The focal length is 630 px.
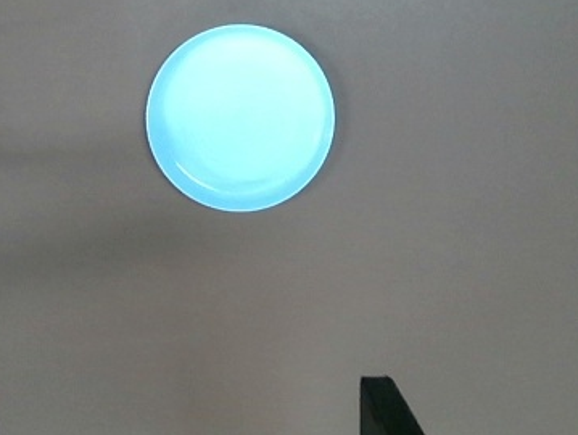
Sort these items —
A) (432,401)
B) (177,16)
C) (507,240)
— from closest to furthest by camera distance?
(177,16)
(507,240)
(432,401)

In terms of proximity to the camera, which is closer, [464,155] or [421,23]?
[421,23]

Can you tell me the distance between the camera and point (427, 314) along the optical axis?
695 mm

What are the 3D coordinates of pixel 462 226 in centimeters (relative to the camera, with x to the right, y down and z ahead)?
(17.7, 0.7, 67.0)

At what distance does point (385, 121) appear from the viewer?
63.3 cm

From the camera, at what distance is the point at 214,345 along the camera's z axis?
688 mm

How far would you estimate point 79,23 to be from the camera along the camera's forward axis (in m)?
0.582

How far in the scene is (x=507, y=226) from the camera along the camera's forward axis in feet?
2.208

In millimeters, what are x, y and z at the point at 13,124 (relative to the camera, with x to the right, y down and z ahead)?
(-281, -94, 605)

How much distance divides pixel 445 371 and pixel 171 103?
41.2cm

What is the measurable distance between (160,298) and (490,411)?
0.384 metres

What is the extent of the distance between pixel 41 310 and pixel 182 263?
165mm

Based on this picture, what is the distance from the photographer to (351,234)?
66.3cm

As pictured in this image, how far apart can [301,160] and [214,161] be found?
0.088 m

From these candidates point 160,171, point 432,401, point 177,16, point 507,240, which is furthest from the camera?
point 432,401

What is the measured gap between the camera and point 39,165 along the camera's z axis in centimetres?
61.8

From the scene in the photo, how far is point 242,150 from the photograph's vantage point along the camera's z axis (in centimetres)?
63.0

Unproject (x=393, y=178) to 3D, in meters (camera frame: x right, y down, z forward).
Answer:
(0.105, -0.041, 0.650)

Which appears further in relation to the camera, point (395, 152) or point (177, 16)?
point (395, 152)

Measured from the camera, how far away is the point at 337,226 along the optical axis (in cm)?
66.0

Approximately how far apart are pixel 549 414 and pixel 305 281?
1.028ft

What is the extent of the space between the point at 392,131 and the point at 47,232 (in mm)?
372
